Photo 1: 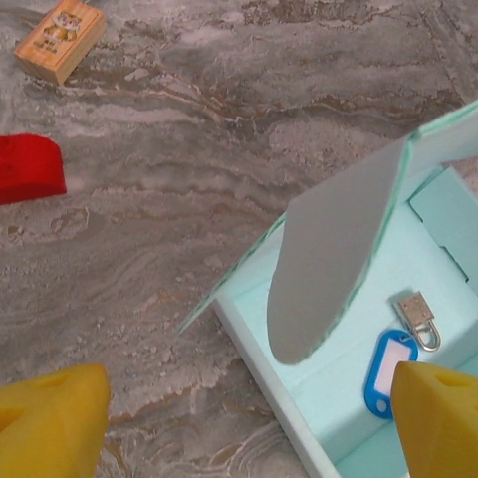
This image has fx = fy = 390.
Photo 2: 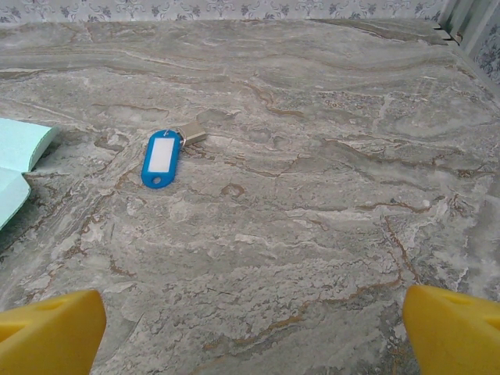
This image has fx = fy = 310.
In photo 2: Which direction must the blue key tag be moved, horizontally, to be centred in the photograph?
Right.
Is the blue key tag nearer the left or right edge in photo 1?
Right.
